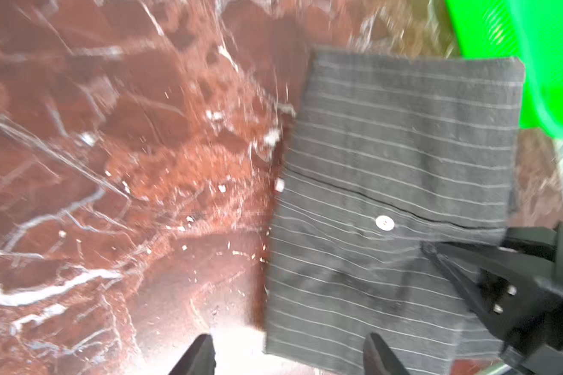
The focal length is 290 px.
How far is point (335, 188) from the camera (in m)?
0.23
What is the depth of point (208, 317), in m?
0.28
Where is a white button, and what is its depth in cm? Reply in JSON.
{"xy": [383, 221], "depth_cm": 21.6}
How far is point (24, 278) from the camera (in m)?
0.23
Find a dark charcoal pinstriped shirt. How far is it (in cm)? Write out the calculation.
Position in the image: (397, 173)
Endpoints: (275, 210), (503, 231)
Apparent size = sqrt((503 - 275)**2 + (231 - 210)**2) = 229 px
Actual size ~ 16.7 cm
Distance = focal length * actual size / apparent size = 290 * 16.7 / 229 = 21.1 cm
